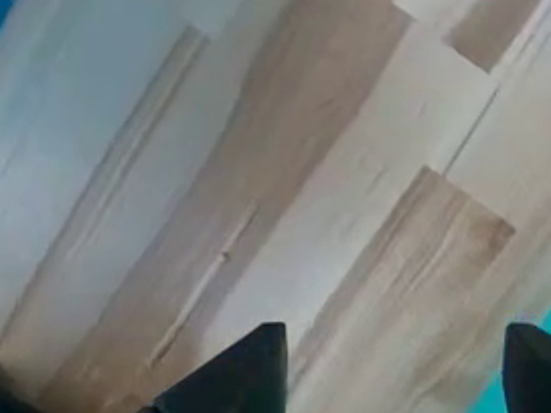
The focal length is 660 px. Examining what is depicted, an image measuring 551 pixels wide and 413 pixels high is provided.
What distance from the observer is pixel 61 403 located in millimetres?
267

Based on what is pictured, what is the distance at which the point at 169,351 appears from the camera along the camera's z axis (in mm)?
260

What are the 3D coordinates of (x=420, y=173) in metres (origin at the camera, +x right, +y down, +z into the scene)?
(0.054, -0.012, 0.243)

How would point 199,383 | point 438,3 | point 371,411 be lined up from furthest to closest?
point 371,411 → point 438,3 → point 199,383

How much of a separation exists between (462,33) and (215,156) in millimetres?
101

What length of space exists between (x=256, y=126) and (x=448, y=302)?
9.9 cm

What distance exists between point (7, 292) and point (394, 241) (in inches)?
5.92

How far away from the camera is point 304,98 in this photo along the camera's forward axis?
244 millimetres

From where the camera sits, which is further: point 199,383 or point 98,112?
point 98,112

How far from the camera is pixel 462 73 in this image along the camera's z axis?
0.24 meters

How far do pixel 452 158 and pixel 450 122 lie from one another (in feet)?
0.04

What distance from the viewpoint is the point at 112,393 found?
0.868ft

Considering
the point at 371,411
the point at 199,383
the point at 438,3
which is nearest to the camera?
the point at 199,383

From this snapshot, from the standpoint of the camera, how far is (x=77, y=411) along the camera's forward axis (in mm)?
267

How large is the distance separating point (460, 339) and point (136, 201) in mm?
135

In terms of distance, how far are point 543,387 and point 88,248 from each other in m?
0.20

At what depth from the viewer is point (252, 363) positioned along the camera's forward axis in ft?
0.29

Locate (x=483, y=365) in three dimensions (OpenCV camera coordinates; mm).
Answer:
(82, 63, 250)

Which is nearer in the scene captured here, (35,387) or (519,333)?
(519,333)

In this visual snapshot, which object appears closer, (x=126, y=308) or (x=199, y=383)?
(x=199, y=383)

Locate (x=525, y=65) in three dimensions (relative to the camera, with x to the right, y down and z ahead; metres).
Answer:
(0.092, -0.052, 0.235)

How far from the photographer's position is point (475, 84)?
23.7 cm

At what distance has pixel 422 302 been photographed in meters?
0.25
